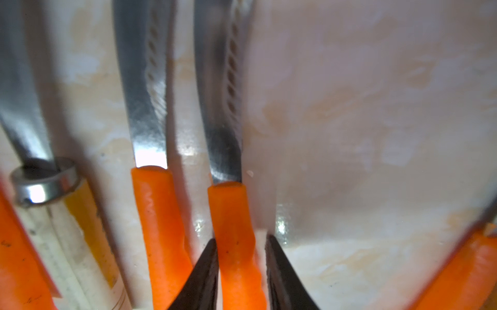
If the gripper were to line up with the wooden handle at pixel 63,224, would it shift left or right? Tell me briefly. Left, that's it.
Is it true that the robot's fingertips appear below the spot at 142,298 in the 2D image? No.
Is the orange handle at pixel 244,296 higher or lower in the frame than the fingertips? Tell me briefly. The orange handle at pixel 244,296 is lower in the frame.
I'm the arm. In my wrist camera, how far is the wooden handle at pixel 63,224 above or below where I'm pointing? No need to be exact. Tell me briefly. Move 0.03m up.
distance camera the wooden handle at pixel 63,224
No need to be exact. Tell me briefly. Depth: 0.07m.
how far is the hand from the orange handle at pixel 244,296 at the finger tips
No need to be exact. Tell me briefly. 0.02m.
